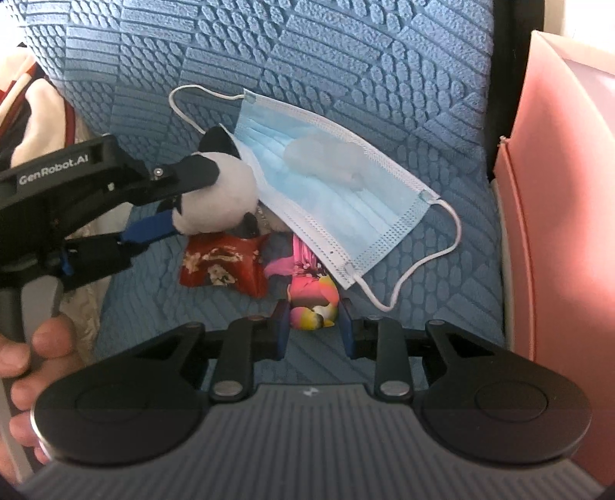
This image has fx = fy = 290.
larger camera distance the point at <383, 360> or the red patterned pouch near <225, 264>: The red patterned pouch near <225, 264>
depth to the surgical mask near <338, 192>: 8.0in
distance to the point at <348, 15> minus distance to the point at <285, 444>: 3.4in
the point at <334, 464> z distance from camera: 1.5in
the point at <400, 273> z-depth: 6.9in
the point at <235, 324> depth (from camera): 3.5in
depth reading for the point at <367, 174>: 8.1in
